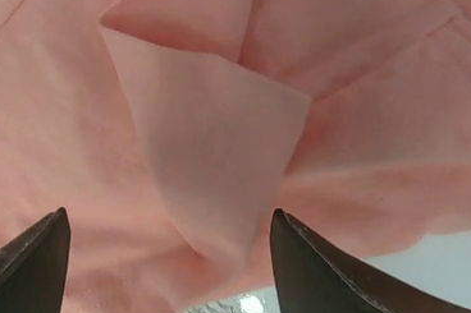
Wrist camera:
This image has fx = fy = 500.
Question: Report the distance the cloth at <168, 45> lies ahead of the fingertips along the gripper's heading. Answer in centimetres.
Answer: roughly 6.1 centimeters

